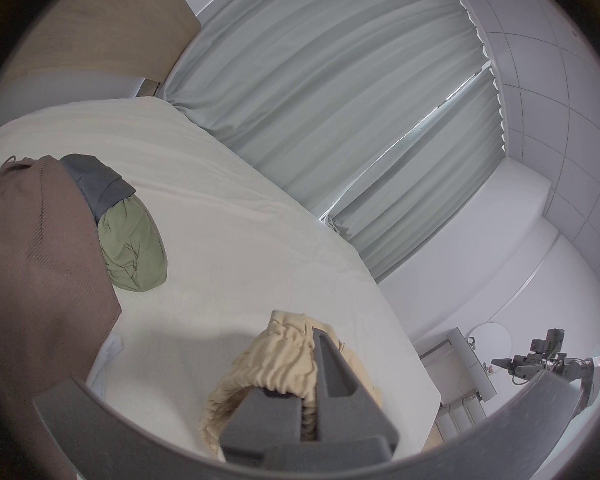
**0.1 m: is the spot at pixel 208,276 farther than that from the camera?
A: Yes
B: No**
A: Yes

**I want to know how far the spot at pixel 371,269 is from the spot at pixel 252,167.
A: 3.242 m
B: 6.239 m
C: 0.875 m
D: 1.684 m**
D: 1.684 m

**Where along the depth axis is the spot at pixel 262,362, counting from the camera?
A: 0.060 m
B: 0.031 m
C: 0.117 m**
A: 0.060 m

**Quick one: the spot at pixel 163,134 nearer the lens than the spot at pixel 371,269?
A: Yes
B: No**
A: Yes

**Is the spot at pixel 198,188 more remote from the camera than the spot at pixel 252,167?
A: Yes
B: No**
B: No

**Please estimate how far the spot at pixel 163,134 lies from the spot at pixel 208,276.
A: 0.398 m
B: 0.805 m
C: 0.566 m**
C: 0.566 m

